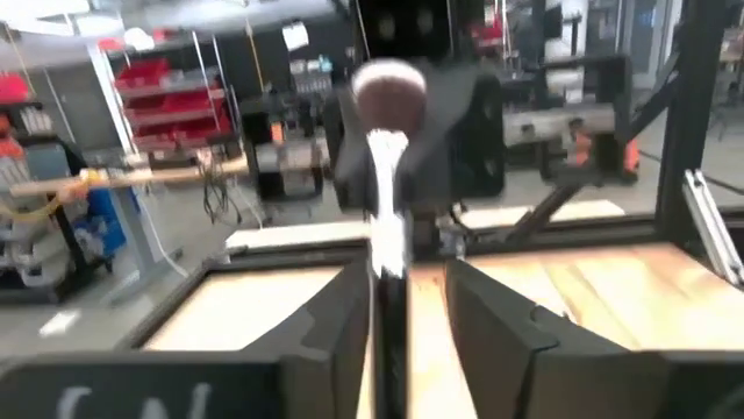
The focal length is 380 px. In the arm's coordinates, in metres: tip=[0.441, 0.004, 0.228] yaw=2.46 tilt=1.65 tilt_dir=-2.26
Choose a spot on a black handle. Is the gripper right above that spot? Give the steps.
Black handle: at (392, 307)
Where the gripper would land: (409, 278)
Error right in the image: about -0.006 m
Error up in the image: about -0.011 m
Image right, in the arm's axes = (cos(yaw), sin(yaw)) = (cos(2.46), sin(2.46)) = (-0.777, 0.630)
Image up, in the arm's axes = (-sin(yaw), cos(yaw)) = (-0.630, -0.777)
Move = error right * image right + error up * image up = -0.006 * (-0.777, 0.630) + (-0.011) * (-0.630, -0.777) = (0.012, 0.005) m
Target = tip + move = (0.441, 0.004) + (0.012, 0.005) = (0.453, 0.009) m
Length of the move = sqrt(0.012^2 + 0.005^2) = 0.013 m
Lined up (within 0.02 m)? 0.013 < 0.02, so yes
